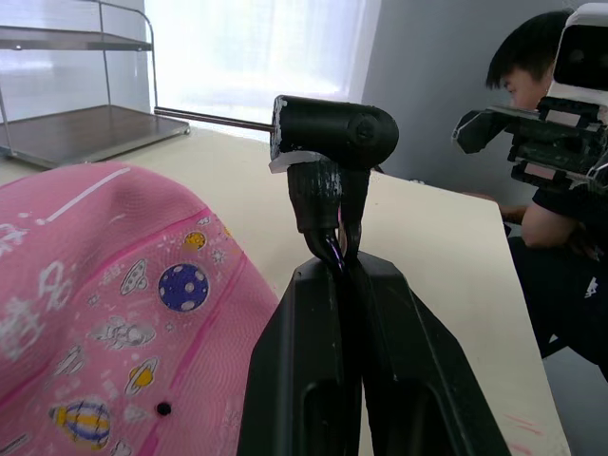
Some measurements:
Can you tell how far pixel x=76, y=245 is from the camera? Give it in cm. Number only.
13.6
Does pixel x=69, y=407 or pixel x=543, y=425 sit farther from the camera?
pixel x=543, y=425
Let me know whether pixel x=544, y=154 is farther from the camera than 10 cm.
Yep.
In terms of depth, which comes first from the camera: pixel x=338, y=251 or pixel x=36, y=262?
pixel x=338, y=251
